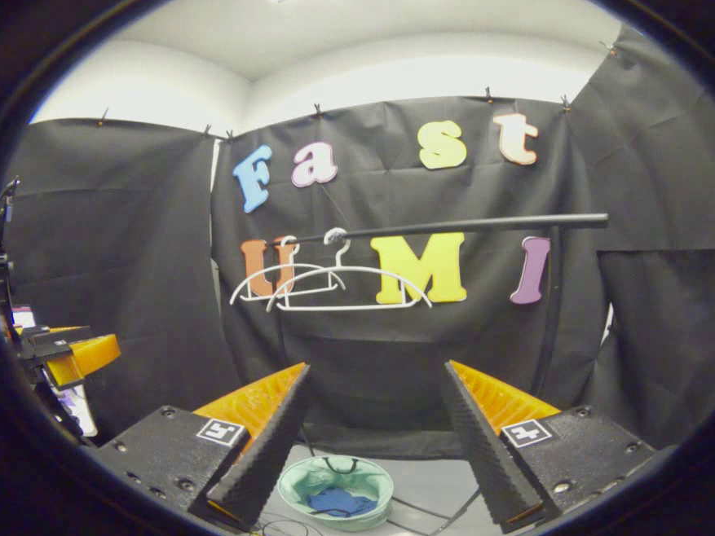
Query: depth from camera for pixel 388,393
Measure in m. Digits only.
Result: 0.988
Query: Please report the distance between the lens and pixel 512,99. Measure in m. Digits only.
Result: 0.808
Query: How much distance separates the camera from pixel 169,307, in m? Digits only.
Result: 1.055
Query: Which is closer to the camera if you compare pixel 241,140 and pixel 386,305?
Result: pixel 386,305
Query: How far apart are pixel 388,393 and pixel 241,140 in real space, point to point, in m? Digits only.
Result: 1.595
